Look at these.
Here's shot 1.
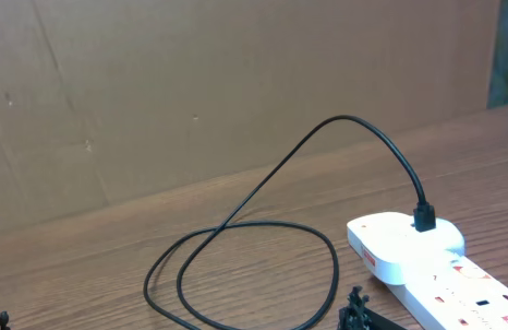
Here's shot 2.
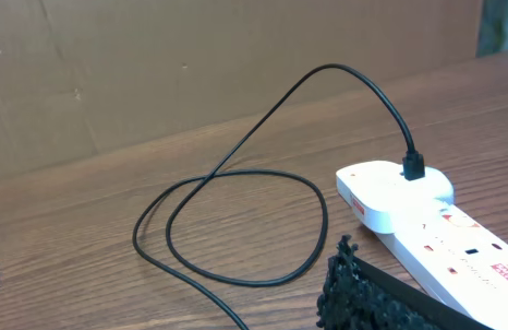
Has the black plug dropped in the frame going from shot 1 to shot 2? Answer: no
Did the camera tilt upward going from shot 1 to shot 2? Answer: no
